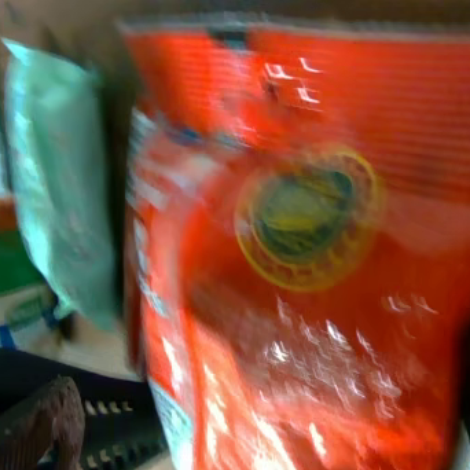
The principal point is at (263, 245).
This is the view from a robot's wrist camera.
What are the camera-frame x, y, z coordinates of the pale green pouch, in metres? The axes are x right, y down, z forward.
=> -0.086, -0.055, 0.181
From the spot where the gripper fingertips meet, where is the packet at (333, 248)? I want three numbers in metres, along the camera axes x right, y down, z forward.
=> 0.014, -0.034, -0.004
